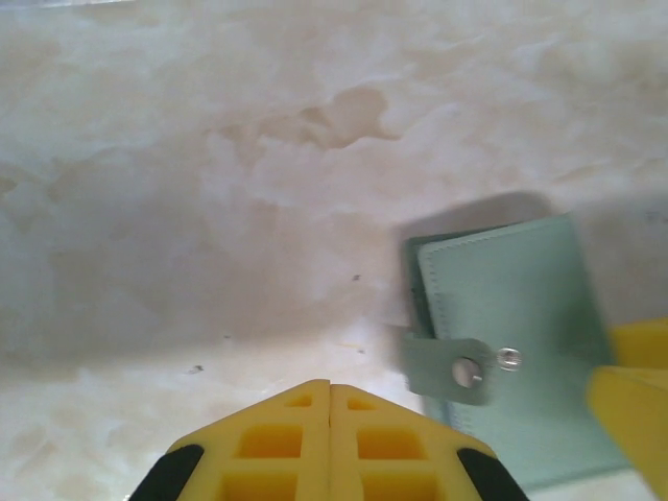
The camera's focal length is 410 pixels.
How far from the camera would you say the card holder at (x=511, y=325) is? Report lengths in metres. The range from the camera to the card holder at (x=511, y=325) is 0.164 meters.
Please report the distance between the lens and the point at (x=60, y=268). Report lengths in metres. From the lens, the point at (x=60, y=268) is about 0.166 meters away.
